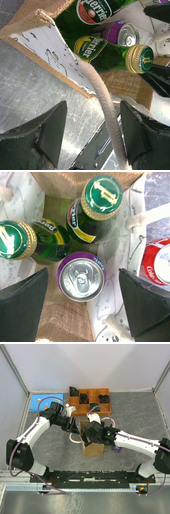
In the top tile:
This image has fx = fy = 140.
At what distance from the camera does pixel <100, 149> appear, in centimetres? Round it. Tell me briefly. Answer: Relative to the camera, pixel <100, 149> sits at a depth of 40 centimetres.
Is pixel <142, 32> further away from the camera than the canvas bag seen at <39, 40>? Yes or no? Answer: Yes.
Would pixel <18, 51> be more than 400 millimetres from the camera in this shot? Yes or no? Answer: No.
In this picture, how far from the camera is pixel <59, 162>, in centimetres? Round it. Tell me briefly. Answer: Pixel <59, 162> is at a depth of 33 centimetres.
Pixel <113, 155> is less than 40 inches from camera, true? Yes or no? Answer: Yes.
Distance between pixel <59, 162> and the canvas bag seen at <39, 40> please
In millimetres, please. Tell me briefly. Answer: As the crow flies, pixel <59, 162> to the canvas bag seen at <39, 40> is 290 millimetres.
